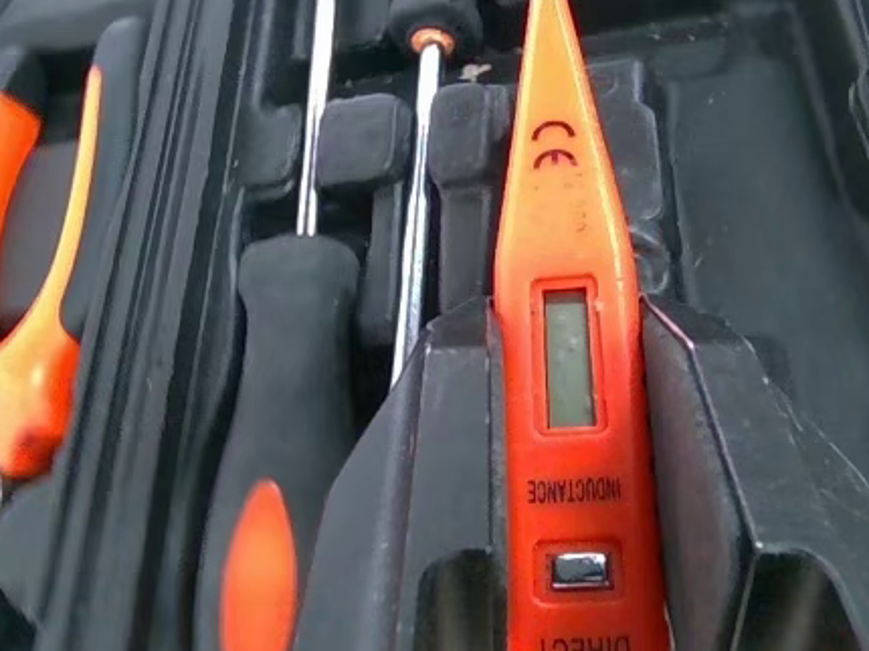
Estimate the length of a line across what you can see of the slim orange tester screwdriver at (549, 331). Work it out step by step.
Actual size ≈ 1.5 cm
Edges: (500, 333), (640, 329)
Apparent size = √((640 - 500)² + (333 - 329)²) = 140 px
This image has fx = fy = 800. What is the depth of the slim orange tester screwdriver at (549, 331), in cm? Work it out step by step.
Distance from the camera = focal length · actual size / apparent size = 800 · 1.5 / 140 = 8.6 cm
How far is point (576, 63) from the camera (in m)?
0.105
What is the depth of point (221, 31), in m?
0.169
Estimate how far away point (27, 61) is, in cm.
19.0
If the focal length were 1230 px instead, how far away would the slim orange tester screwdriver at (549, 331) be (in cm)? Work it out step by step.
Distance from the camera = focal length · actual size / apparent size = 1230 · 1.5 / 140 = 13.2 cm
